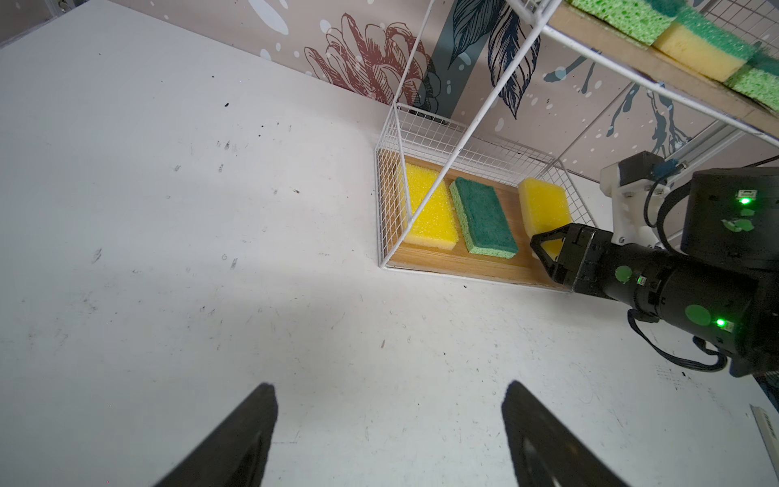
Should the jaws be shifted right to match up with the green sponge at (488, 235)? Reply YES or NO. YES
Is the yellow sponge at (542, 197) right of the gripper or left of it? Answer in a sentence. The side of the gripper that the yellow sponge at (542, 197) is on is the right.
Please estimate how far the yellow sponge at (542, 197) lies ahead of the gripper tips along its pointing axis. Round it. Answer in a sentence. For the fingertips to be even with the yellow sponge at (542, 197), the arm must advance 32 cm.
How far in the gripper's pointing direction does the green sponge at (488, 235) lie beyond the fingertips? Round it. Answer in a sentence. Projected onto the approach axis, the distance from the fingertips to the green sponge at (488, 235) comes to 26 cm.
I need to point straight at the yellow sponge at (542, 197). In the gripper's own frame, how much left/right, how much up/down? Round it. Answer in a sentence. The sideways and vertical offset from the gripper's axis to the yellow sponge at (542, 197) is 23 cm to the right and 4 cm down.
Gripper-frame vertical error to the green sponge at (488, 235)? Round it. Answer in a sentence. The up/down move of the end effector in its own frame that lines it up with the green sponge at (488, 235) is 7 cm down.
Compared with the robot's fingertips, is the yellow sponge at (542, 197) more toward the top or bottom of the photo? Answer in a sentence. The yellow sponge at (542, 197) is closer to the top edge than the robot's fingertips.
